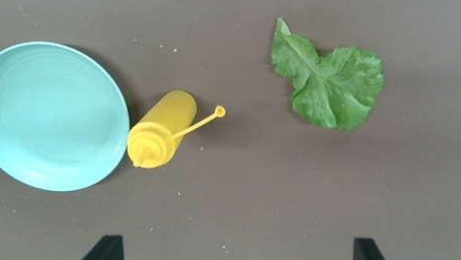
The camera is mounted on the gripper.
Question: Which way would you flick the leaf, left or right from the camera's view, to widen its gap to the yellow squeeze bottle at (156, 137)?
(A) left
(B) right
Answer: B

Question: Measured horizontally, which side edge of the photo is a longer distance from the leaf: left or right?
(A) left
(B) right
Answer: A

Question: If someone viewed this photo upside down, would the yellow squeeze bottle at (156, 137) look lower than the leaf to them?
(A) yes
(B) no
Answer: B

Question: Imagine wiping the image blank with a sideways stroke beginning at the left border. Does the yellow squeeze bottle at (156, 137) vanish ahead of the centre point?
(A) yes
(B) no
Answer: A

